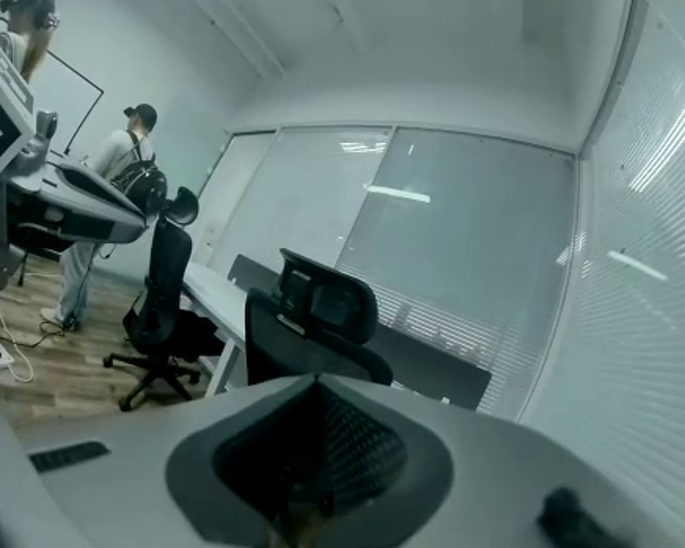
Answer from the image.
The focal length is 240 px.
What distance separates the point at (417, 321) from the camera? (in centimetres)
128.6 cm.
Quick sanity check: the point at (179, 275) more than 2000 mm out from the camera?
Nope.
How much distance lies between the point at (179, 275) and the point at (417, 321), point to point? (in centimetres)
127.1 cm.
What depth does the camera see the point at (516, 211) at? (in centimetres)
121.1 cm.
